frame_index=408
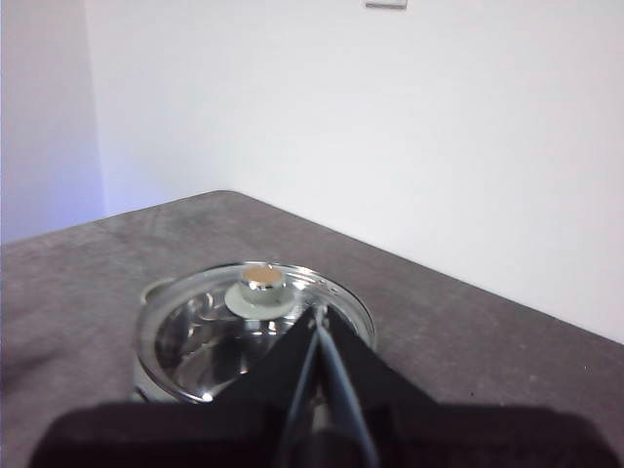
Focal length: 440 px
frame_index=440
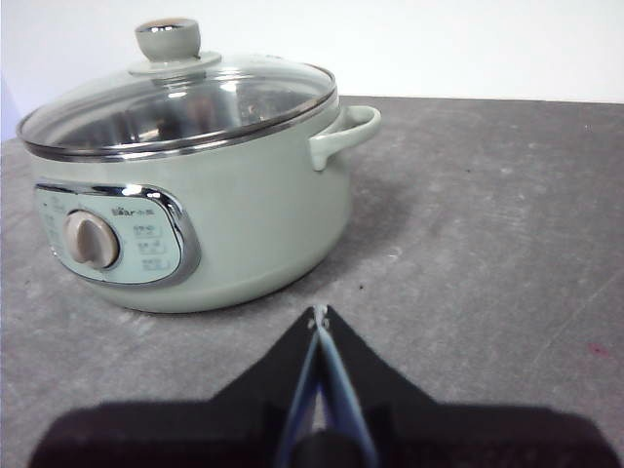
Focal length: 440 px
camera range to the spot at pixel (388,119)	68.8cm.
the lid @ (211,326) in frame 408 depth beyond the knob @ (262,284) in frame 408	12.5cm.
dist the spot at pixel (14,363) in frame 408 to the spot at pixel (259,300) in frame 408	35.8cm.
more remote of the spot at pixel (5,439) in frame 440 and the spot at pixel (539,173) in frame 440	The spot at pixel (539,173) in frame 440.
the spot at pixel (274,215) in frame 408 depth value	104.9cm.
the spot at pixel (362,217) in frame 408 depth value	95.7cm.
